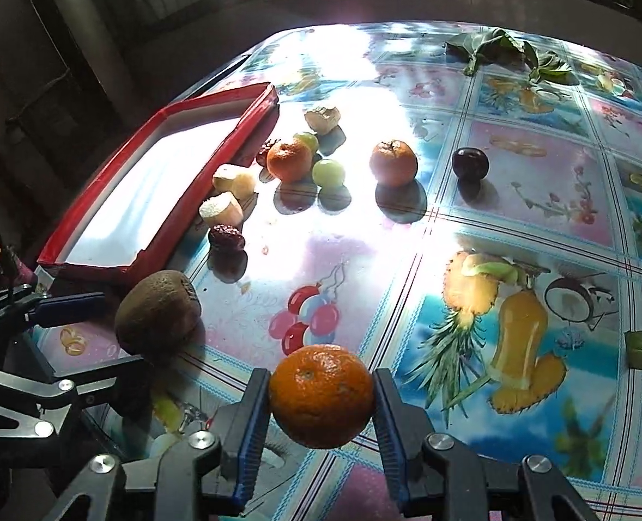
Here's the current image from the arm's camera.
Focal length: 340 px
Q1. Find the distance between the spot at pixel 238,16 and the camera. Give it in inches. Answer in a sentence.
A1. The camera is separated from the spot at pixel 238,16 by 49.1 in.

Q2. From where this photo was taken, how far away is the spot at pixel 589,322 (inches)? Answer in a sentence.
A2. From where the picture was taken, the spot at pixel 589,322 is about 5.5 in away.

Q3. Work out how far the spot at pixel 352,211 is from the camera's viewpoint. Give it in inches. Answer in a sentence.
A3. The camera is separated from the spot at pixel 352,211 by 9.2 in.

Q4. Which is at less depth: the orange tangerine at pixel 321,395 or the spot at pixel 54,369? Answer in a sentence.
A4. Between the orange tangerine at pixel 321,395 and the spot at pixel 54,369, the one more in the foreground is the orange tangerine at pixel 321,395.

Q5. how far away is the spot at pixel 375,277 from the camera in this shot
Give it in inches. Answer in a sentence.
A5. From where the picture was taken, the spot at pixel 375,277 is about 7.6 in away.

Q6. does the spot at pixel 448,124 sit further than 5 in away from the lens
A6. Yep

